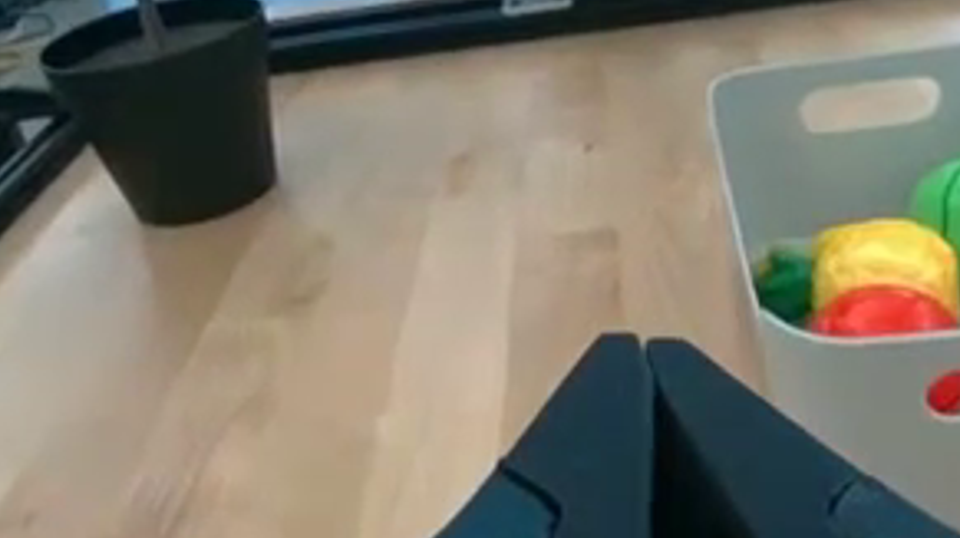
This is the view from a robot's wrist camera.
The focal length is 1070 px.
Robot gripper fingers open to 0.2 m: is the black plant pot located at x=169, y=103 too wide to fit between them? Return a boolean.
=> False
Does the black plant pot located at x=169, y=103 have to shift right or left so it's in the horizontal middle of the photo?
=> right
